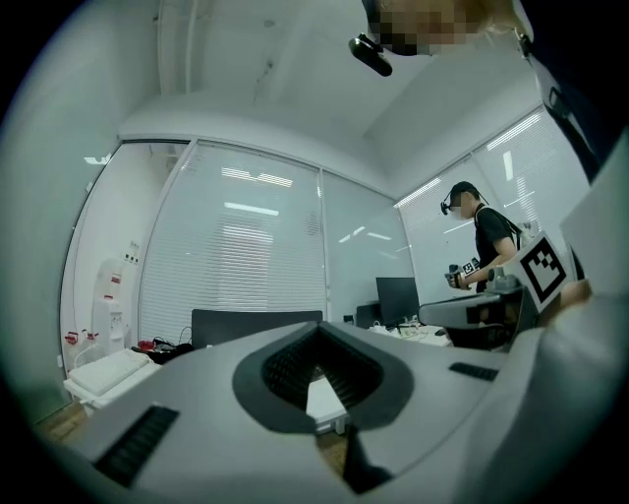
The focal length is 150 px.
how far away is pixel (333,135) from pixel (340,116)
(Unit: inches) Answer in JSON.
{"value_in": 15.3}
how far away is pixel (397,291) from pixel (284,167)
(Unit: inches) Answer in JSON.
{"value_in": 58.3}
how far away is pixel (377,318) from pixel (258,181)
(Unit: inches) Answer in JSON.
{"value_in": 58.0}
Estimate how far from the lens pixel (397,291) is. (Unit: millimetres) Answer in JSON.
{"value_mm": 1108}
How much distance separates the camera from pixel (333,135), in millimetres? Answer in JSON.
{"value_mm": 1767}
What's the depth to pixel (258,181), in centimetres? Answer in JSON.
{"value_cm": 109.7}
